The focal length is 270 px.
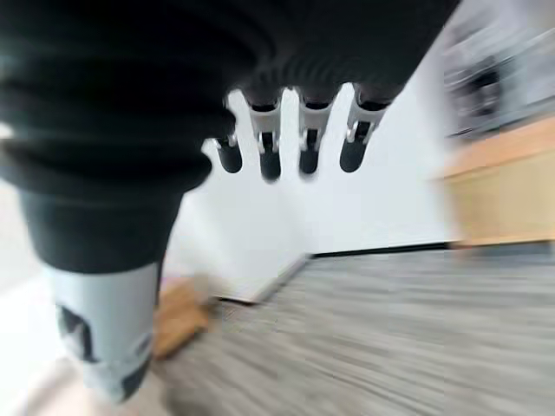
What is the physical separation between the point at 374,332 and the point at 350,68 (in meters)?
1.23

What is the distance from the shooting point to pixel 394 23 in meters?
0.06

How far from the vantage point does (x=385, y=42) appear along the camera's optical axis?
7.0cm

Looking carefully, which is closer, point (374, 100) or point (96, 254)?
point (96, 254)

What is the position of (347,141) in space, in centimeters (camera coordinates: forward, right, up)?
(15.3, 4.6, 4.4)

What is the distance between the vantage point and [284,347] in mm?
1364

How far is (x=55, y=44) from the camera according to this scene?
0.04m

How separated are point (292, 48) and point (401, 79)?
0.04 meters

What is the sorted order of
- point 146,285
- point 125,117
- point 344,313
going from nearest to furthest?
point 125,117 < point 146,285 < point 344,313

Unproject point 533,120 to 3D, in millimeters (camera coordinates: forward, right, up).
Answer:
(1099, 1094, 410)

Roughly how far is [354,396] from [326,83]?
3.514 feet

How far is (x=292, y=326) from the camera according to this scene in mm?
1490

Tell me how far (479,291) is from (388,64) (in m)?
1.24

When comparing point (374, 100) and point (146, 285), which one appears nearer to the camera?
point (146, 285)

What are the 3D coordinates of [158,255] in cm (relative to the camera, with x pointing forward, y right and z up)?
(7.1, -2.7, -0.9)

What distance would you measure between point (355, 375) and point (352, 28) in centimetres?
113.2

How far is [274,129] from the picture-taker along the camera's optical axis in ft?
0.52

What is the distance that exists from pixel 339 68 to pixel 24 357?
1744 mm

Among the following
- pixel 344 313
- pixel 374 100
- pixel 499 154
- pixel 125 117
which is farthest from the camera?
pixel 344 313

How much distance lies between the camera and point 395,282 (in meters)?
1.34

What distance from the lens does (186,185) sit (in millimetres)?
67

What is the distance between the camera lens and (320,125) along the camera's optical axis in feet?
0.51

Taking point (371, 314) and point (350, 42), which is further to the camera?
point (371, 314)
